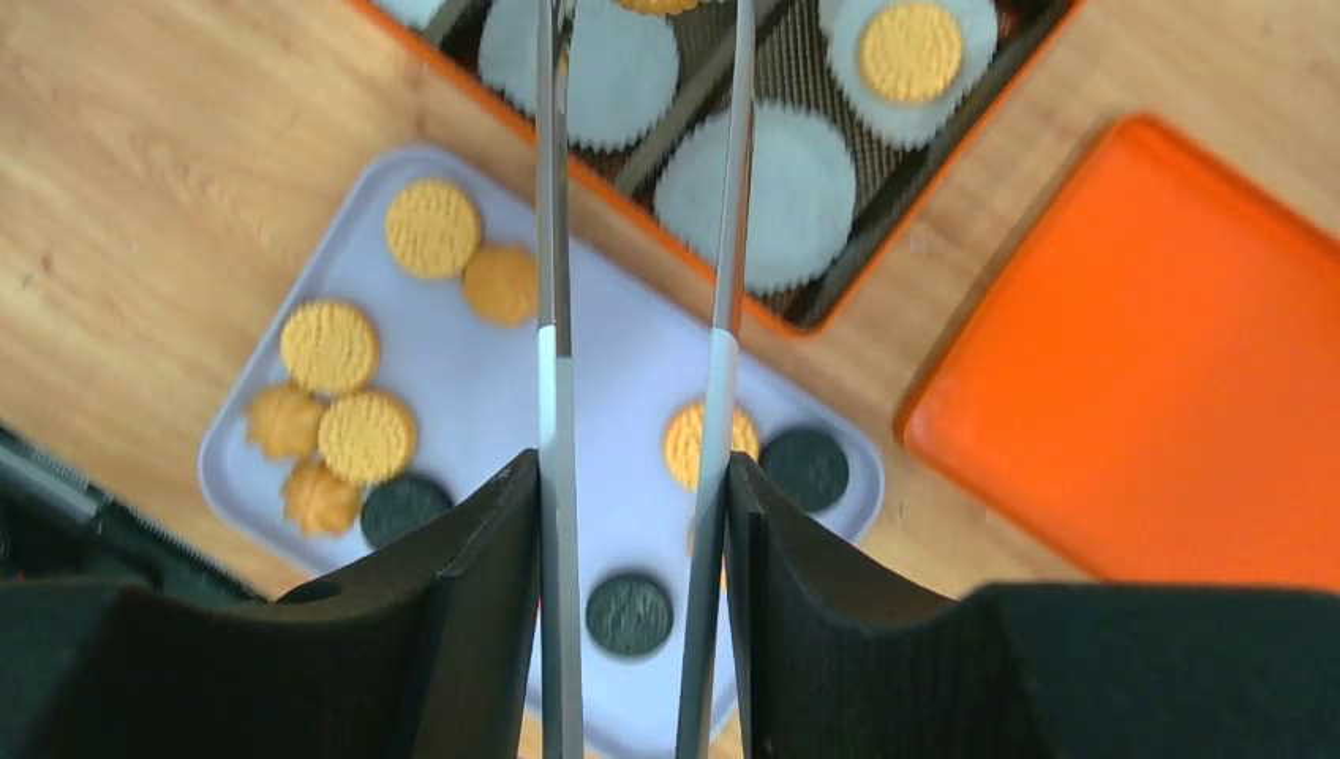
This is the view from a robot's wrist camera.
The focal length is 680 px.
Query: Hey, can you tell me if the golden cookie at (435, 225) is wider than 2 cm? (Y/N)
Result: Y
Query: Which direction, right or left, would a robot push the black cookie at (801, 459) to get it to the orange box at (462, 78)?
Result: left
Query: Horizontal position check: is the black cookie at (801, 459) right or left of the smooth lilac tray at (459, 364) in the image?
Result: right
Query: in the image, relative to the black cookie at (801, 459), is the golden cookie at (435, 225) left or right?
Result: left
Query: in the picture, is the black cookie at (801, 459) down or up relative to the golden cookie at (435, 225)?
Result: down
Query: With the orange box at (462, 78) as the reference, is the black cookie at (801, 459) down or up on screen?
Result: down
